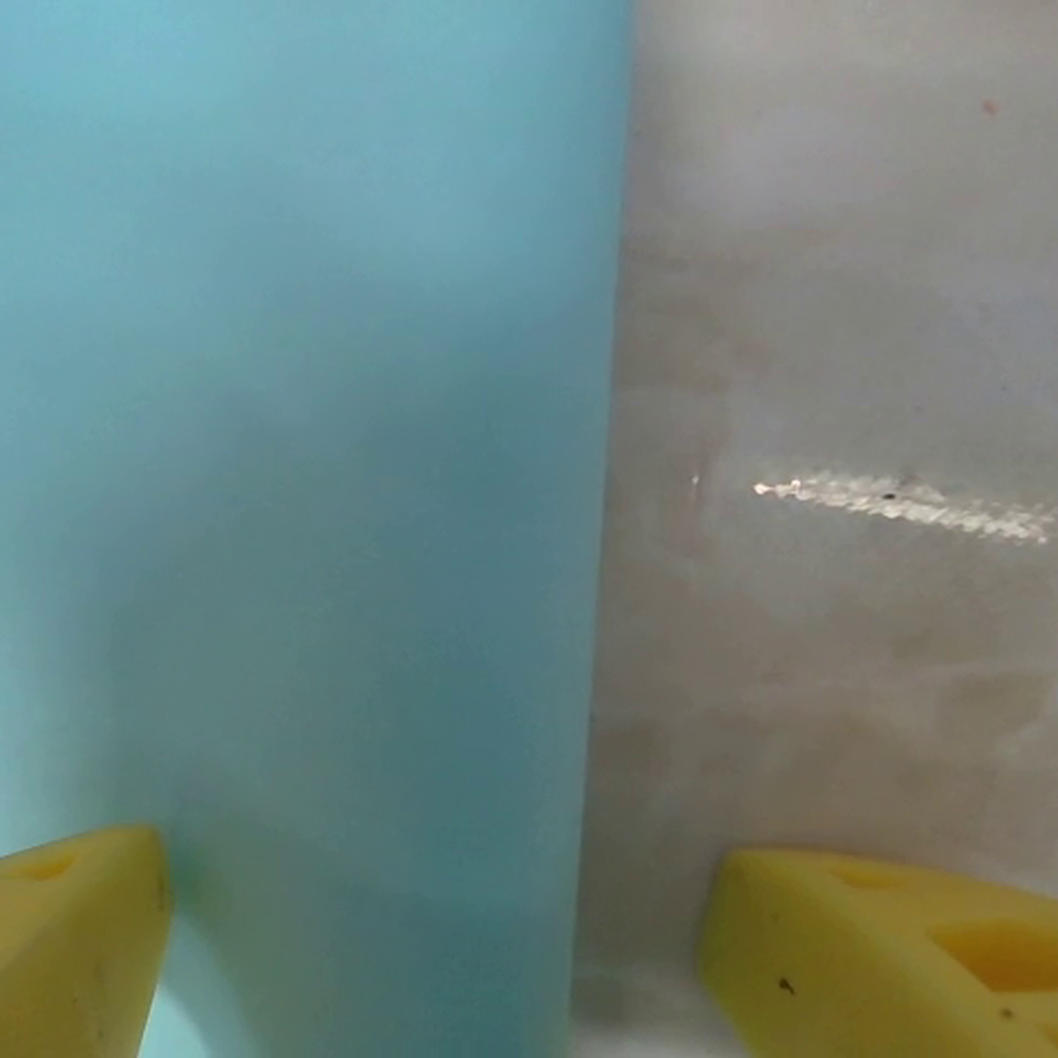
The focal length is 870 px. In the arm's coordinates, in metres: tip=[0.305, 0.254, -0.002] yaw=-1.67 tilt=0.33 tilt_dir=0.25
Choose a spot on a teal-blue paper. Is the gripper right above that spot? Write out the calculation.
Teal-blue paper: at (195, 314)
Going straight down, the gripper lands at: (458, 865)
Gap right in the picture ≈ -0.022 m
Gap up in the picture ≈ 0.057 m
Picture right, in the arm's axes = (cos(yaw), sin(yaw)) = (cos(-1.67), sin(-1.67)) = (-0.099, -0.995)
Picture up, in the arm's axes = (-sin(yaw), cos(yaw)) = (0.995, -0.099)
Move = gap right * picture right + gap up * picture up = -0.022 * (-0.099, -0.995) + 0.057 * (0.995, -0.099) = (0.059, 0.016) m
Goal = tip + move = (0.305, 0.254) + (0.059, 0.016) = (0.364, 0.270) m
Length of the move = sqrt(0.059^2 + 0.016^2) = 0.061 m
Lined up (within 0.02 m)? 0.061 >= 0.02, so no
